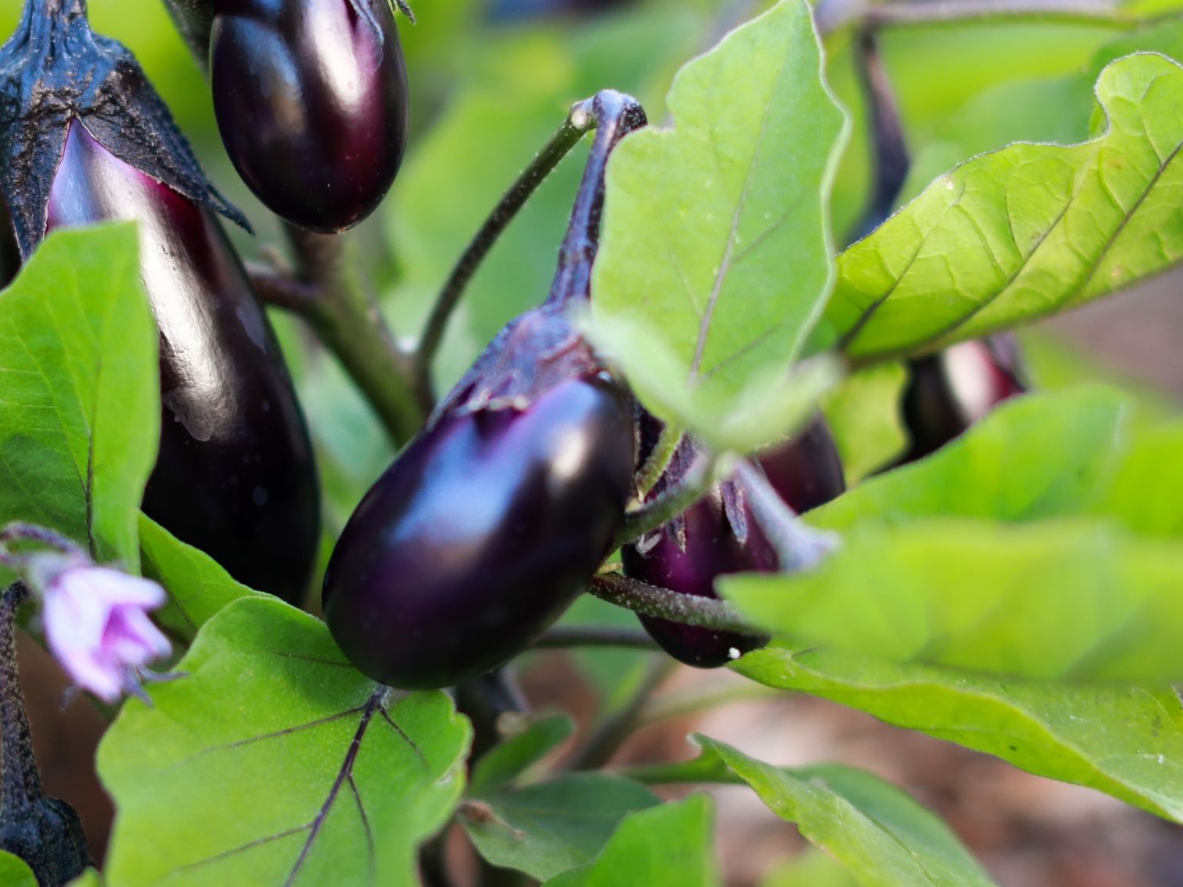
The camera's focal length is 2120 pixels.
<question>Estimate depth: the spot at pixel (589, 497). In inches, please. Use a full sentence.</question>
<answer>In camera coordinates, the spot at pixel (589, 497) has a depth of 15.2 inches.</answer>
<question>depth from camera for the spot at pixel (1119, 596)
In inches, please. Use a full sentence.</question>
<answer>From the viewpoint of this photo, the spot at pixel (1119, 596) is 13.2 inches away.</answer>
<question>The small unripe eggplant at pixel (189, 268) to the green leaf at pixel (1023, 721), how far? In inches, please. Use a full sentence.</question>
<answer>The 3D distance between the small unripe eggplant at pixel (189, 268) and the green leaf at pixel (1023, 721) comes to 7.3 inches.</answer>
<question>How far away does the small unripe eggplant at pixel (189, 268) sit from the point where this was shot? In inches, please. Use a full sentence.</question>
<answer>The depth of the small unripe eggplant at pixel (189, 268) is 17.2 inches.</answer>
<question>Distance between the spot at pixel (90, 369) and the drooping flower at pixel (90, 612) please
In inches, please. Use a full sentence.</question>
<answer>The actual distance between the spot at pixel (90, 369) and the drooping flower at pixel (90, 612) is close to 1.8 inches.</answer>
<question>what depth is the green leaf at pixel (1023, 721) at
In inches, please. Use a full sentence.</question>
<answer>The camera is separated from the green leaf at pixel (1023, 721) by 14.9 inches.</answer>
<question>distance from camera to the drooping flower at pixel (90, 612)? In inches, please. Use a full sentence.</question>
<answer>The distance between the lens and the drooping flower at pixel (90, 612) is 15.3 inches.</answer>
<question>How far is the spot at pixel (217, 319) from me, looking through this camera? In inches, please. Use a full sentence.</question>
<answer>Looking through the camera, the spot at pixel (217, 319) is about 17.3 inches away.</answer>
